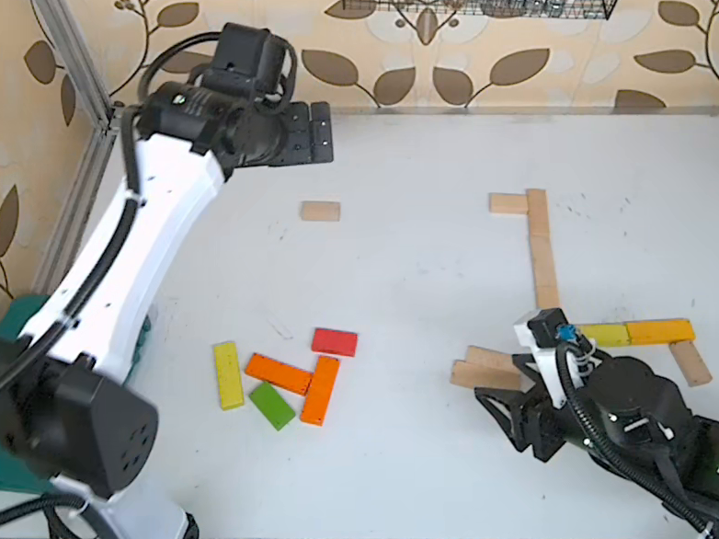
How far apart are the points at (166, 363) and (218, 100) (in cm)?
53.5
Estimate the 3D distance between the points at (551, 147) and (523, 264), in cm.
27.2
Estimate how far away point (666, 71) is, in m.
1.196
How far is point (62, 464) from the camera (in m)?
0.473
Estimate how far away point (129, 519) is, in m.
0.557
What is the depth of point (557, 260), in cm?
103.9
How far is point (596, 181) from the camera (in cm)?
111.5
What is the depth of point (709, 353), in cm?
93.0
